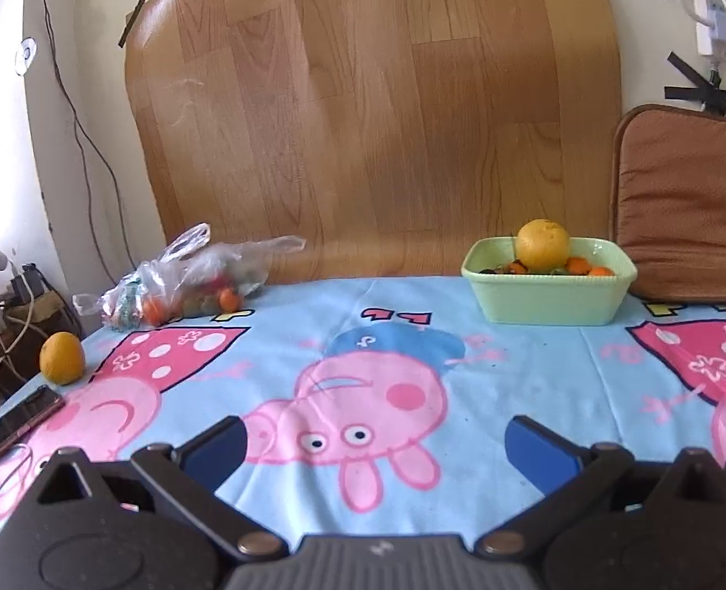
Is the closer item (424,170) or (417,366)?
(417,366)

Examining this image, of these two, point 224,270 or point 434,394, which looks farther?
point 224,270

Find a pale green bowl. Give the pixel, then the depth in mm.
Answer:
(548, 298), 350 mm

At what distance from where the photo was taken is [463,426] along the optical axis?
0.859 ft

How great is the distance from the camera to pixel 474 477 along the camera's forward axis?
0.22m

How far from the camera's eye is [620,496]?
0.238 feet

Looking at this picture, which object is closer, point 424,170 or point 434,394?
point 434,394

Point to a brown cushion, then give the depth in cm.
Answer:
(709, 210), 42.4 cm

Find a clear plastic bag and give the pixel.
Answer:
(189, 282)

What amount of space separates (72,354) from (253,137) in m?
0.41

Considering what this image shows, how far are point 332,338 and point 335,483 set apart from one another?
196mm

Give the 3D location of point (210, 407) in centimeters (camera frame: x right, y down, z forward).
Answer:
(-13.1, 9.4, 32.7)

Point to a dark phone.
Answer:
(12,434)

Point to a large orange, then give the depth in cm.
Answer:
(544,246), 43.1 cm

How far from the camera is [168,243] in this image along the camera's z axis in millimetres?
727

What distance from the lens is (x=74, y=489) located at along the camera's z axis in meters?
0.07

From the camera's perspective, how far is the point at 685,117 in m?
0.39

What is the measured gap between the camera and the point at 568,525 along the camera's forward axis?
5.9 centimetres

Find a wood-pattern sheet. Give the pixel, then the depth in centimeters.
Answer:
(371,110), 52.5 centimeters

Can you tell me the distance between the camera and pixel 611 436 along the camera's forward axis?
21.8 centimetres

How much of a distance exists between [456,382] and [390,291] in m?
0.22

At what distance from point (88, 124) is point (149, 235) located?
0.28 metres

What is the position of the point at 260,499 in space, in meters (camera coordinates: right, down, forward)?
(-0.065, 0.124, 0.227)
